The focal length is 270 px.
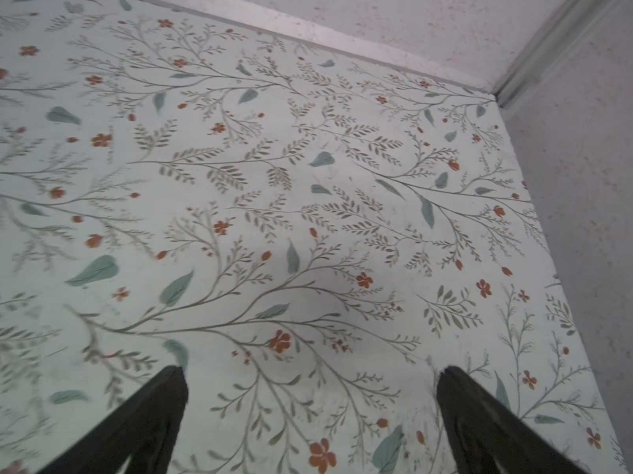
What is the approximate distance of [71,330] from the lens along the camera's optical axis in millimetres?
185

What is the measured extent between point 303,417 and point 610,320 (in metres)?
0.345

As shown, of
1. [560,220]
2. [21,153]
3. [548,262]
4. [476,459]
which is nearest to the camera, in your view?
[476,459]

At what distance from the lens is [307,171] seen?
0.287 metres

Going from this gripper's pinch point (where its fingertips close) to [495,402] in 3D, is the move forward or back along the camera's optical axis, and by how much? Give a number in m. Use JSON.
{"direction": "back", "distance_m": 0.019}

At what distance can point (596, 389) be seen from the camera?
25.3 cm

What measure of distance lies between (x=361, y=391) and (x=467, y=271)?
159 mm

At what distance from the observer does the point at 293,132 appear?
30.6 centimetres

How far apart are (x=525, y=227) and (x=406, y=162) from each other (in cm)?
15.9

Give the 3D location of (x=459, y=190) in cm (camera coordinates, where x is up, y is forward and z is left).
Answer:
(5.4, 32.4, -17.3)

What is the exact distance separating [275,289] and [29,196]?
21.4 centimetres

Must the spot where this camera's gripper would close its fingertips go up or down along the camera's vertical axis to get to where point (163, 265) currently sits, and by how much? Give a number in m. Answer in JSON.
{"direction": "up", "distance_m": 0.027}

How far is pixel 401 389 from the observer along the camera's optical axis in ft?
0.710

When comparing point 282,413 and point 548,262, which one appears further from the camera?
point 548,262

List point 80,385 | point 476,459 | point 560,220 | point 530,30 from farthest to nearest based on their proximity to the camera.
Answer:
1. point 530,30
2. point 560,220
3. point 80,385
4. point 476,459

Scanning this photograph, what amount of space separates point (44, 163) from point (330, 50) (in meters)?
0.366

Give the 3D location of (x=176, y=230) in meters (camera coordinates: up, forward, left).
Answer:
(0.005, 0.229, 0.122)

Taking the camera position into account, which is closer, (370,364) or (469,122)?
(370,364)

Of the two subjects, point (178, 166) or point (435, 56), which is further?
point (435, 56)

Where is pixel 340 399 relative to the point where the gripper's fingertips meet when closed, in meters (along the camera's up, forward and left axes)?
(-0.067, 0.109, -0.020)

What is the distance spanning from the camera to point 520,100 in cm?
43.6

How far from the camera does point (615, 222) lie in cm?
30.2

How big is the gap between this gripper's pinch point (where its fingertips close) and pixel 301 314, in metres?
0.129

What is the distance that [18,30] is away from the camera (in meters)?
0.281

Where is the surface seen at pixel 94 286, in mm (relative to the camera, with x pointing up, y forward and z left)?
(-35, 198, 167)

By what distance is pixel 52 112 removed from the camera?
0.250 metres

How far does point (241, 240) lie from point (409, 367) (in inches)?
6.92
